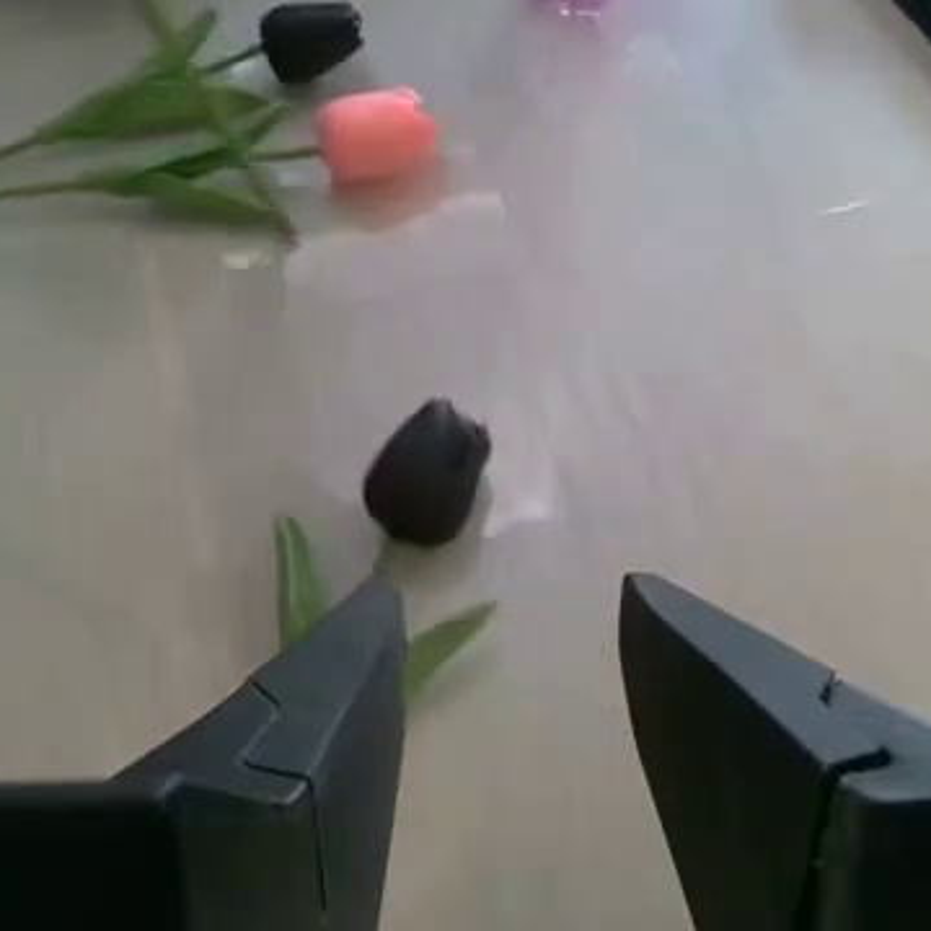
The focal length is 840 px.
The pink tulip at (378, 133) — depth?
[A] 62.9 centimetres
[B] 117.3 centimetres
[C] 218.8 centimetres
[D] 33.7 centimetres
D
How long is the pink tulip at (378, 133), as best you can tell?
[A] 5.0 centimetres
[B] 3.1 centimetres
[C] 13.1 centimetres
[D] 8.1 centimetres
A
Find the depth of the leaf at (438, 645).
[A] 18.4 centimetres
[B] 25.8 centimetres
B
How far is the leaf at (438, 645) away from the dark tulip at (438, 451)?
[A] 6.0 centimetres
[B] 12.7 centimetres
A
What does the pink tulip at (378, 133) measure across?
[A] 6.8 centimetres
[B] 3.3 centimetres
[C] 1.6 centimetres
B
